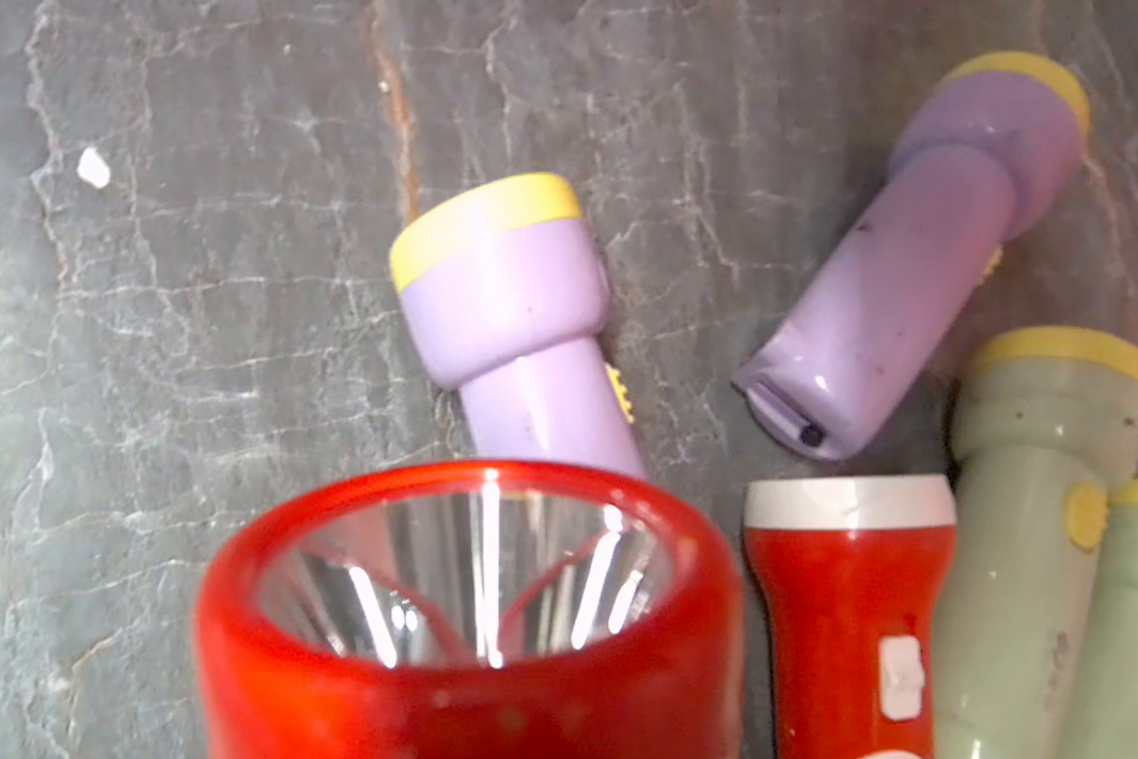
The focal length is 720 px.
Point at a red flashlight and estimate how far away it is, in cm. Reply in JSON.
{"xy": [848, 541], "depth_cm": 16.5}
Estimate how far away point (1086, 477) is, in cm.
19.2
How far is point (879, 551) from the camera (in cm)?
16.4
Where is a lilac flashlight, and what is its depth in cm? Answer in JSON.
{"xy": [991, 150], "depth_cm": 20.1}
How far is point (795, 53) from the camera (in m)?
0.237
